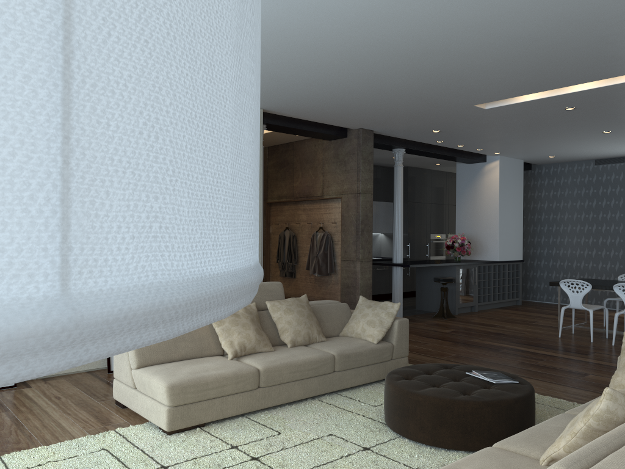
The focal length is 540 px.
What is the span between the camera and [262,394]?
164 inches

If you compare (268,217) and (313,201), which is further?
(268,217)

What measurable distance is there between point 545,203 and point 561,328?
484 cm

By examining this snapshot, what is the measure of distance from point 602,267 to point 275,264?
656 centimetres

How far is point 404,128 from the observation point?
8.03 meters

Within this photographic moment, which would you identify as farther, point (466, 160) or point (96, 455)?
point (466, 160)

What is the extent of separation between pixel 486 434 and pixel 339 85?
12.4 ft

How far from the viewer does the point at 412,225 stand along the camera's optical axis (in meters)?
12.4

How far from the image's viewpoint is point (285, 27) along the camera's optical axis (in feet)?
13.7

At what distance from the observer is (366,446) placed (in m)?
3.54

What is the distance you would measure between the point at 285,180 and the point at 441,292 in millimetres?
3328

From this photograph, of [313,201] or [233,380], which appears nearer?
[233,380]

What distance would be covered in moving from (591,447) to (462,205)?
9.70 meters

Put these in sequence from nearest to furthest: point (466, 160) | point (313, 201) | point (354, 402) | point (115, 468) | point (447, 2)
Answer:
point (115, 468), point (447, 2), point (354, 402), point (313, 201), point (466, 160)

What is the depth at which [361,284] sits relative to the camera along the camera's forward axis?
8036 millimetres

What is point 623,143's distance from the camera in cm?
907

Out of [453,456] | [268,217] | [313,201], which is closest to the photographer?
[453,456]

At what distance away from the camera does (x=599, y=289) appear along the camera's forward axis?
778 cm

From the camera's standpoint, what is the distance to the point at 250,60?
9.8 inches

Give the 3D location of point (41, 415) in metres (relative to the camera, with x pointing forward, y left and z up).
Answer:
(4.13, 2.06, -1.38)

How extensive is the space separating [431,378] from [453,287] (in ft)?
19.9

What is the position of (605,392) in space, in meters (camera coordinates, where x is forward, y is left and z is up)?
(2.16, -1.17, -0.63)

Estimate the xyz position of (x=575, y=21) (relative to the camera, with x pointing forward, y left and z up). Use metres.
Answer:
(4.00, -1.95, 1.58)
